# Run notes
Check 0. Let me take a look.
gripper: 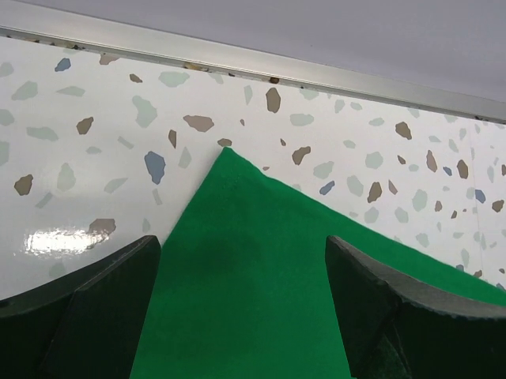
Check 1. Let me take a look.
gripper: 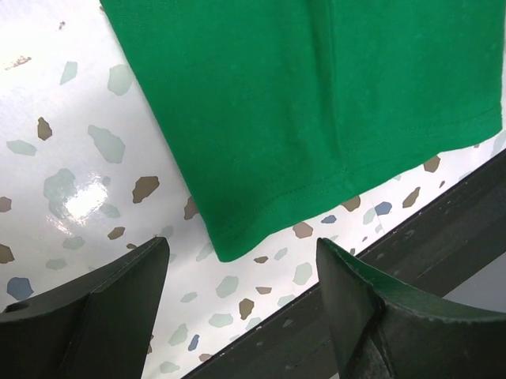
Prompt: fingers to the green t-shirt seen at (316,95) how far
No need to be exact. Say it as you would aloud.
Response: ninety-five millimetres

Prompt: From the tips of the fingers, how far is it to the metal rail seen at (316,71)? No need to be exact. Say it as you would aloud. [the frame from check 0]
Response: one hundred seventy-seven millimetres

